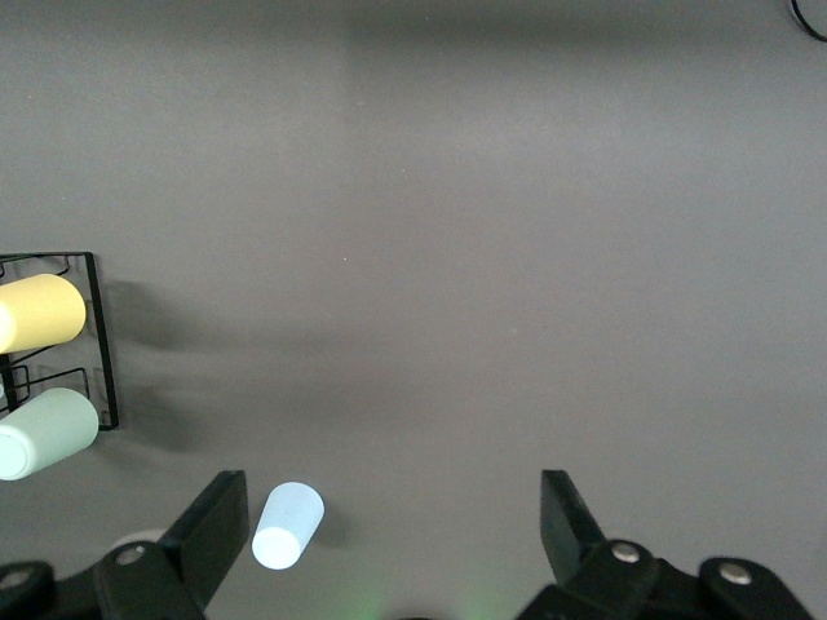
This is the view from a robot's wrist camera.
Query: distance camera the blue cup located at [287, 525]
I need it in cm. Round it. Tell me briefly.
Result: The z-distance from the camera to the blue cup located at [287, 525] is 58 cm.
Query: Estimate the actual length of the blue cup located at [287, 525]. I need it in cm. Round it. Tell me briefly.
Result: At full length, the blue cup located at [287, 525] measures close to 11 cm.
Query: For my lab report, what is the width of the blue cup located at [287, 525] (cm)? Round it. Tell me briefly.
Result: The blue cup located at [287, 525] measures 7 cm across.
